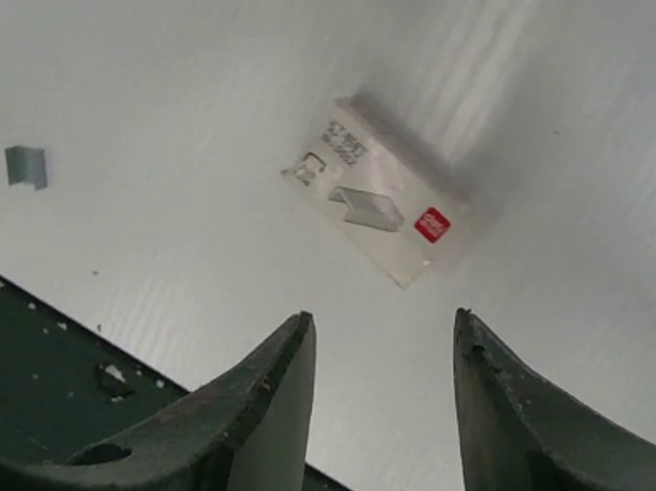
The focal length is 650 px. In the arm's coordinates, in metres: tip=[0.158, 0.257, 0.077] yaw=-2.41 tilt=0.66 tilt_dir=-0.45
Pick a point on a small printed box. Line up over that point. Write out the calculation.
Small printed box: pixel (361, 178)
Spot straight below the gripper: (432, 263)
Gap right in the image: about -0.021 m
Gap up in the image: about 0.024 m
Image right, in the arm's axes = (cos(yaw), sin(yaw)) = (cos(-2.41), sin(-2.41)) = (-0.744, -0.668)
Image up, in the arm's axes = (-sin(yaw), cos(yaw)) = (0.668, -0.744)
Move = gap right * image right + gap up * image up = -0.021 * (-0.744, -0.668) + 0.024 * (0.668, -0.744) = (0.032, -0.004) m
Goal = tip + move = (0.158, 0.257) + (0.032, -0.004) = (0.190, 0.253) m
Length of the move = sqrt(0.032^2 + (-0.004)^2) = 0.032 m
Lined up before the move (within 0.02 m)? 0.032 >= 0.02, so no
